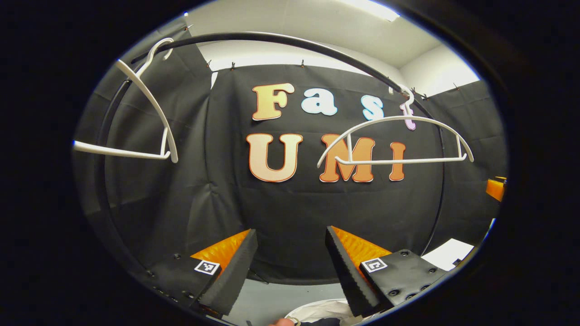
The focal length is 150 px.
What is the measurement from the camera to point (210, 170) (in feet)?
2.547

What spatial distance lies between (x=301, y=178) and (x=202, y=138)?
653mm

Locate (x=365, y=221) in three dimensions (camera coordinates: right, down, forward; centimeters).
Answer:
(50.6, 42.3, 79.6)

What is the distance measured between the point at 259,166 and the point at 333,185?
1.477 ft

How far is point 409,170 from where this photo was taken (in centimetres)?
71.2

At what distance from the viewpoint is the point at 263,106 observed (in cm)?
81.8

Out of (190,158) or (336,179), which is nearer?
(190,158)

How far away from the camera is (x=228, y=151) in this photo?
845 mm

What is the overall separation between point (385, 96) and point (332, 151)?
2.151 feet

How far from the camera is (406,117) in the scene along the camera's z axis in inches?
7.90

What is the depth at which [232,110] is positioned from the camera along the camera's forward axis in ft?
2.716

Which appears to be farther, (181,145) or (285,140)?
(285,140)

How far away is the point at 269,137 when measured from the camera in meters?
0.816

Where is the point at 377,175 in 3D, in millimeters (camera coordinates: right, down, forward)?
(533, 76, 764)

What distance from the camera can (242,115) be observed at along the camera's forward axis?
825mm

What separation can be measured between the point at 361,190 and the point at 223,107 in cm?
105.1

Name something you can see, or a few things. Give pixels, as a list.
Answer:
- laundry hamper [316, 310]
- black rail [290, 41]
- bare white hanger [394, 143]
